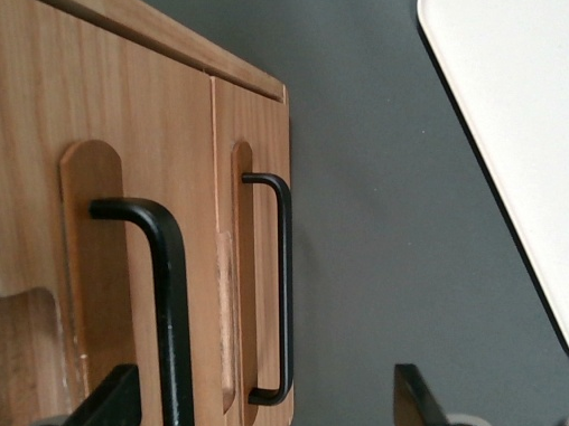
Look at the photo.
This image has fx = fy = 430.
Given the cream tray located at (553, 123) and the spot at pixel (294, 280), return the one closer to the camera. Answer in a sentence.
The cream tray located at (553, 123) sits closer.
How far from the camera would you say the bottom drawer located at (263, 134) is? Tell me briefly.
344 mm from the camera.
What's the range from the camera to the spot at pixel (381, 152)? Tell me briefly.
395 mm from the camera.
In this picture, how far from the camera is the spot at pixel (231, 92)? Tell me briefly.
Roughly 284 mm from the viewpoint.
